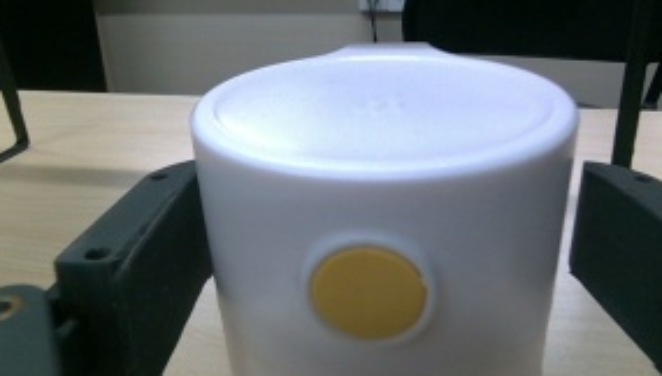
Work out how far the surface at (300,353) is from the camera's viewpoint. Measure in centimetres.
6.2 centimetres.
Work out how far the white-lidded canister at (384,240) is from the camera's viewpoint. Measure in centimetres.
5.7 centimetres.
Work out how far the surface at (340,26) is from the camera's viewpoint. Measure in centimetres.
148.6 centimetres.
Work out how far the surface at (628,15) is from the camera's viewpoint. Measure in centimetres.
72.7 centimetres.
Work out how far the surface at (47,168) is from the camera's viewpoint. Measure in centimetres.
39.1 centimetres.
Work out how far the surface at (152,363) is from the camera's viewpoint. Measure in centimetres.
7.3 centimetres.
